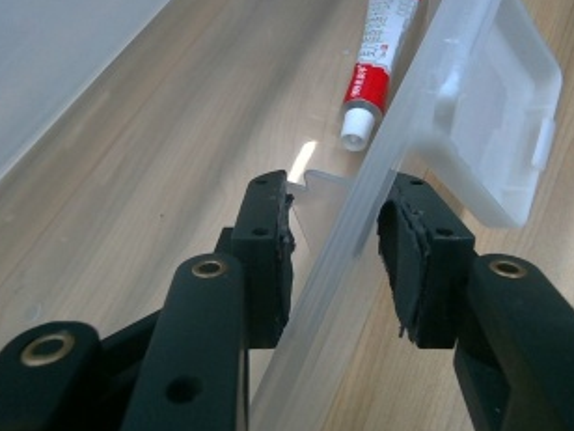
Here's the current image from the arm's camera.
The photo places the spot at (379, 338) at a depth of 0.163 m.
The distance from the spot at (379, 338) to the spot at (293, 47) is 0.185 m.
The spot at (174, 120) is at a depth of 0.245 m.
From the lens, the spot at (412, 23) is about 0.244 m away.
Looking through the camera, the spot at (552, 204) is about 0.175 m away.
